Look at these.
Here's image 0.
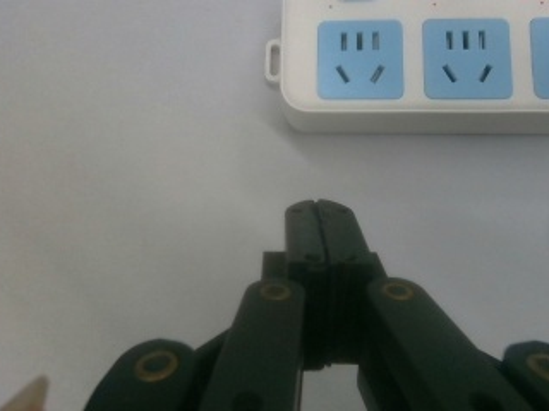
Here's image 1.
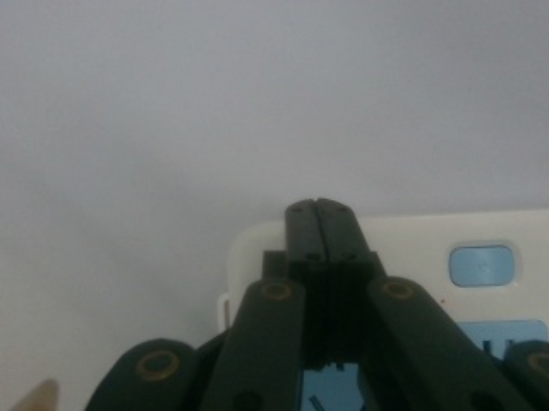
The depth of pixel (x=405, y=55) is 0.14 meters.
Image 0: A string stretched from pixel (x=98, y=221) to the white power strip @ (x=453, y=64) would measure 0.17 meters.
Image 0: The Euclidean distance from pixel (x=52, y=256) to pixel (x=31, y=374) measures 0.06 meters.
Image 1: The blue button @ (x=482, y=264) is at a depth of 0.11 meters.
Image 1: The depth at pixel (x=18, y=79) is 0.15 meters.
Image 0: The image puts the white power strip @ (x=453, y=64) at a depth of 0.15 meters.
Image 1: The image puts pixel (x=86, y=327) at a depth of 0.15 meters.
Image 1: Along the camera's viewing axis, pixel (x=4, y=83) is 0.15 meters out.
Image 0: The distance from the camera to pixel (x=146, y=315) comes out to 0.17 meters.
